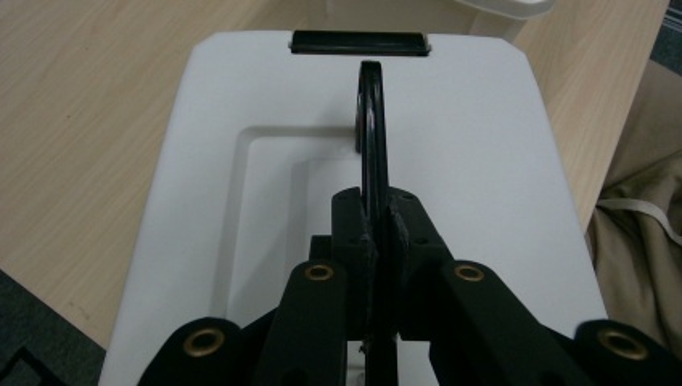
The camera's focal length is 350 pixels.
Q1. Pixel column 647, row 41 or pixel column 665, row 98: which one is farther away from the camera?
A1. pixel column 665, row 98

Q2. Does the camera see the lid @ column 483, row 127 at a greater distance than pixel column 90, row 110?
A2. no

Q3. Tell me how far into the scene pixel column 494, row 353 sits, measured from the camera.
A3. 5.2 cm

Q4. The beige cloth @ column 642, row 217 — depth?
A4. 36.4 cm

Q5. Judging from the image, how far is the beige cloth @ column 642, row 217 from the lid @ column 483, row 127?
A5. 32.7 cm

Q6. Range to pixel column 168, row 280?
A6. 11.8 cm

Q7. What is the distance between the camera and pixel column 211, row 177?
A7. 14.2 cm

